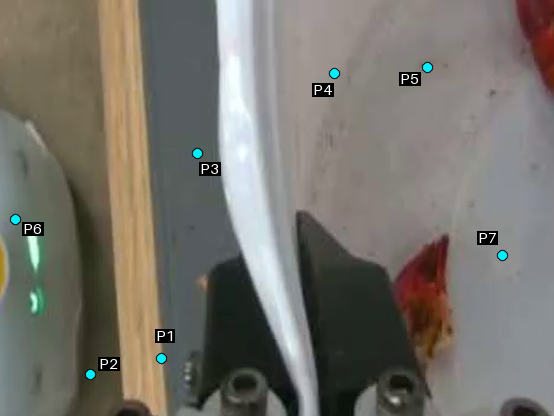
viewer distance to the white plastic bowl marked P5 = 18.1 centimetres
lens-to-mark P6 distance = 76.0 centimetres
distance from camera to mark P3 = 18.9 centimetres
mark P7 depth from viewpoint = 18.2 centimetres
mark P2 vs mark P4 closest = Mark P4
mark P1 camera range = 18.5 centimetres
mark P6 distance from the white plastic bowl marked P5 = 70.8 centimetres
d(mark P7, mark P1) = 11.1 centimetres
